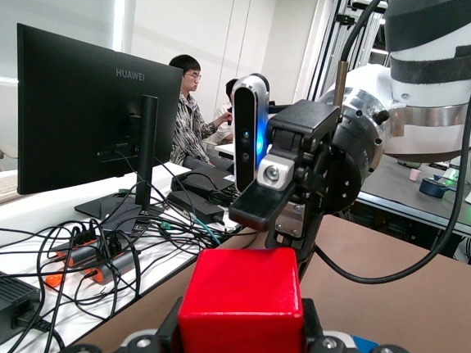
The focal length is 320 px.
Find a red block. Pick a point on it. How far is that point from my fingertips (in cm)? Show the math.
Where the fingertips would meet: at (244, 314), depth ≈ 16.4 cm
Red block: at (241, 317), depth ≈ 12.1 cm
Ahead = object depth − fingertip depth = 12.1 − 16.4 = -4.3 cm
Right of the fingertips ≈ 0.1 cm
Down from the fingertips ≈ -1.5 cm
Straight-line distance = √(ahead² + right² + down²) = √((-4.3)² + 0.1² + (-1.5)²) = 4.6 cm
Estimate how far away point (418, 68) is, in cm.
26.7
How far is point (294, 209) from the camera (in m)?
0.261
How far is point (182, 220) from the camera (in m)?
0.918
